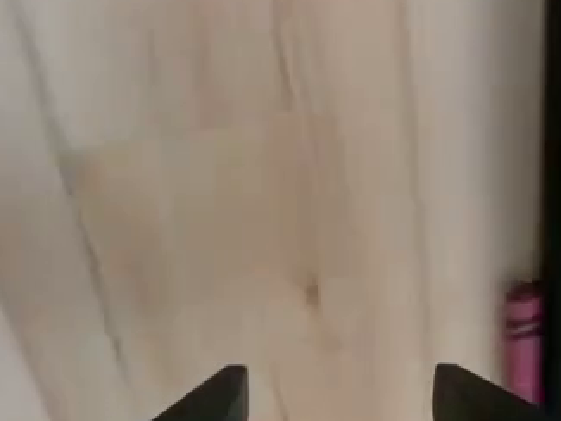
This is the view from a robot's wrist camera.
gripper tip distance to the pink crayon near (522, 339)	6 cm.
